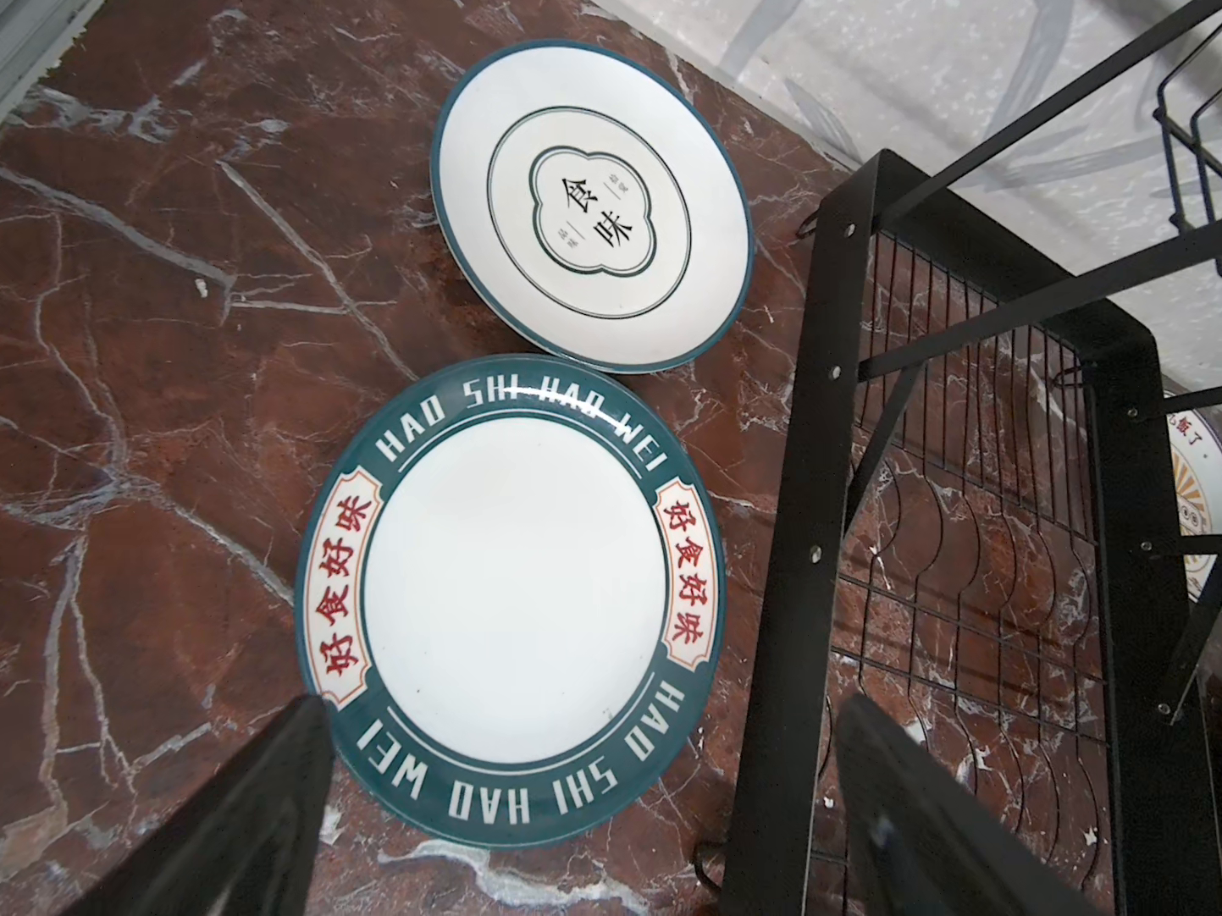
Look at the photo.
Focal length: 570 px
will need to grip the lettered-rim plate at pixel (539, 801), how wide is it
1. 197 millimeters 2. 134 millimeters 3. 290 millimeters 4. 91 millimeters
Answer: 1
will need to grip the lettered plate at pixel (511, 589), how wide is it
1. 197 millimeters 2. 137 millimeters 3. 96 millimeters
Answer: 1
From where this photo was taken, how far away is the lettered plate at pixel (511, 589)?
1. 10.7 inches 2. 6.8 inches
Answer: 1
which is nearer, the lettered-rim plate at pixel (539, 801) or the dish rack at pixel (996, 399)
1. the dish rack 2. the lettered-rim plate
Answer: 2
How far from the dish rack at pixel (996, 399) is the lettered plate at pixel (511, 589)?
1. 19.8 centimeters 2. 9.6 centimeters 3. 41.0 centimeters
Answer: 3
